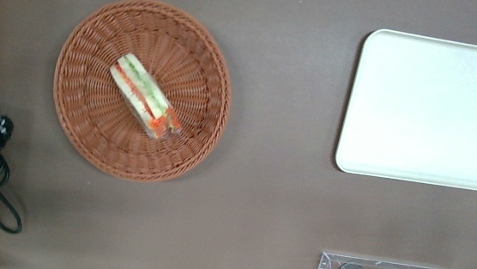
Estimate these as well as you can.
Where in the image can you see the sandwich?
<145, 95>
Locate a cream tray with one point.
<412, 110>
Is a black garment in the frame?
no
What's the actual width across the round reddish-brown wicker basket @ <90, 122>? Report lengths in centimetres. Roughly is fine. Say it as you would aloud.
twenty-nine centimetres
